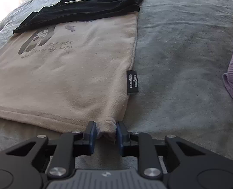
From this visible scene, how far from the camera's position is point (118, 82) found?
19.5 centimetres

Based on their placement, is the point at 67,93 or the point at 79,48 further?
the point at 79,48

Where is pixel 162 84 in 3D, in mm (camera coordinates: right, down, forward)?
(57, -12, 193)

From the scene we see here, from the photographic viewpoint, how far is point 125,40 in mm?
259

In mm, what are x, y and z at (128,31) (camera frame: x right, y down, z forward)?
(23, -114, 276)

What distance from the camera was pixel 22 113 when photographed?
189 millimetres

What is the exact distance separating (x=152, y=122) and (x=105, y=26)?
0.225 m

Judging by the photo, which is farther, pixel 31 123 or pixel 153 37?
pixel 153 37

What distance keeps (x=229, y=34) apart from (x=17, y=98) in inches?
15.43

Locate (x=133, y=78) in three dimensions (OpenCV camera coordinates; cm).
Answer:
(2.1, -2.0, 19.9)

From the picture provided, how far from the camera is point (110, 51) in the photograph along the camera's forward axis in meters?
0.247

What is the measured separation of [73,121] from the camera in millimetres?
165

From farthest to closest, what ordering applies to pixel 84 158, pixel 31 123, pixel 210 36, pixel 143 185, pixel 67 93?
pixel 210 36
pixel 67 93
pixel 31 123
pixel 84 158
pixel 143 185

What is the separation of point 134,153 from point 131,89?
0.105 m

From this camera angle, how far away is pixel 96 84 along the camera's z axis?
0.203m

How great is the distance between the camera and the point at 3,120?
0.195 m

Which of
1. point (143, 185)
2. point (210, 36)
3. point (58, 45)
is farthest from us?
point (58, 45)

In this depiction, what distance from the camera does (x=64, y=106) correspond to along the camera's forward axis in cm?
18.6

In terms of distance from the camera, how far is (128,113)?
0.176 metres

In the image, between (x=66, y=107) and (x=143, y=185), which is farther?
(x=66, y=107)

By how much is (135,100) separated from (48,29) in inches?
12.66

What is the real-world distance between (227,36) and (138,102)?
0.221m

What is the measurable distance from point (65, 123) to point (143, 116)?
8.4cm
